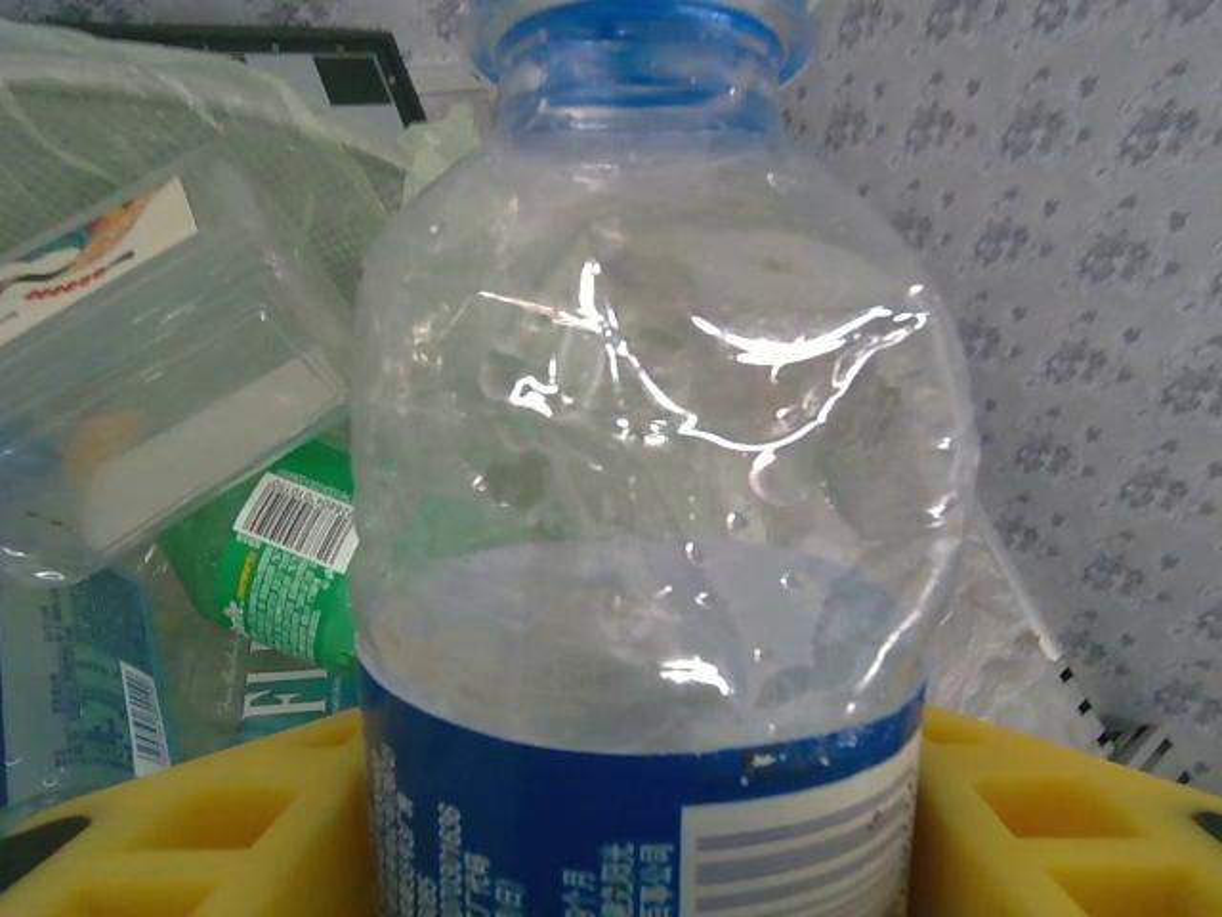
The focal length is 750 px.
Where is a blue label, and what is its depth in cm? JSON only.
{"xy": [489, 826], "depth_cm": 5.4}
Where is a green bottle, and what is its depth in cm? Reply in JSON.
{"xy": [260, 558], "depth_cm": 18.8}
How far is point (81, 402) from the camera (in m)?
0.157
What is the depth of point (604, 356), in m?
0.070
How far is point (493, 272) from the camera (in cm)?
7.8
